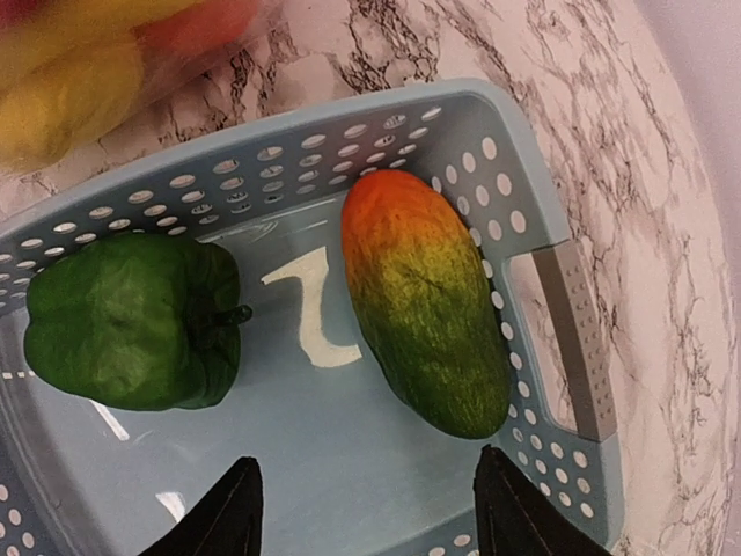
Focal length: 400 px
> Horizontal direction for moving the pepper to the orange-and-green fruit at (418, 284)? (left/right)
right
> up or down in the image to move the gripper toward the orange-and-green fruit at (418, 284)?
up
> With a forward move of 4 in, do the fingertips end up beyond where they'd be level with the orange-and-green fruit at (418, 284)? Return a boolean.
true
